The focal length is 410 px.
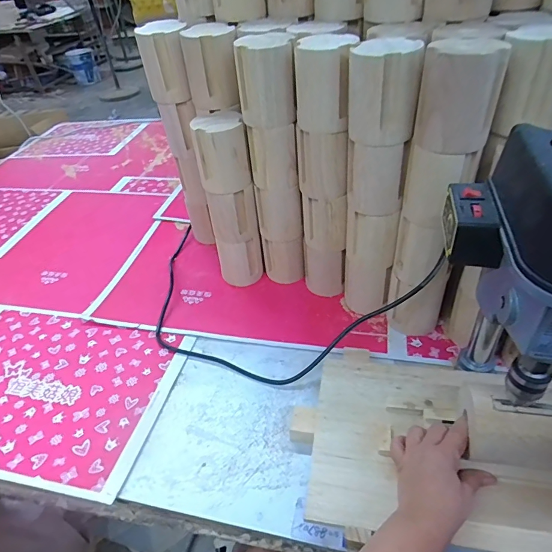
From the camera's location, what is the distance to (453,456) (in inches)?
15.85

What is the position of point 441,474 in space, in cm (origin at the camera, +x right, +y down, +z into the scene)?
(15.8, 19.0, 38.9)

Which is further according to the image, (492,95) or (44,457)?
(44,457)

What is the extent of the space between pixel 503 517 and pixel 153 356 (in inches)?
19.47

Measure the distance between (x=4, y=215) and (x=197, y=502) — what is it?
91.5 cm

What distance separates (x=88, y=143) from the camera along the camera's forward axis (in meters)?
1.33

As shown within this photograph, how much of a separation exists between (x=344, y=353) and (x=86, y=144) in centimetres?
115.7

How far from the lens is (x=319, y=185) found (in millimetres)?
574

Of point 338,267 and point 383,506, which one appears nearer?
point 383,506

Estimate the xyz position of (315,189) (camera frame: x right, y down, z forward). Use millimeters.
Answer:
(56, -124, 584)

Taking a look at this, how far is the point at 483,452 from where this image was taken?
411mm

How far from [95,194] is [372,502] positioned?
97.4 cm

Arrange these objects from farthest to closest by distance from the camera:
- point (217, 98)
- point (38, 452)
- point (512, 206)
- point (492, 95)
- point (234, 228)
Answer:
point (234, 228) → point (217, 98) → point (38, 452) → point (492, 95) → point (512, 206)

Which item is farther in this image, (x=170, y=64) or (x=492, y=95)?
(x=170, y=64)

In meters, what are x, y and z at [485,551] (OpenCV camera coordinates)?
(0.202, 0.266, 0.393)

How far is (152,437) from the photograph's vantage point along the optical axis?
53.4 cm

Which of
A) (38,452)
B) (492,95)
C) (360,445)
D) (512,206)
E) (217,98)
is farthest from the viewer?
(217,98)

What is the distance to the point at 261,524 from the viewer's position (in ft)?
1.47

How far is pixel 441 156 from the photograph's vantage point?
0.45 meters

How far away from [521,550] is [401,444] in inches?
5.37

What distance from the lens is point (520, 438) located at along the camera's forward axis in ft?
1.28

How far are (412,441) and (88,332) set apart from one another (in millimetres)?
535

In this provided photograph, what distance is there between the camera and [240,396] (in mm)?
580
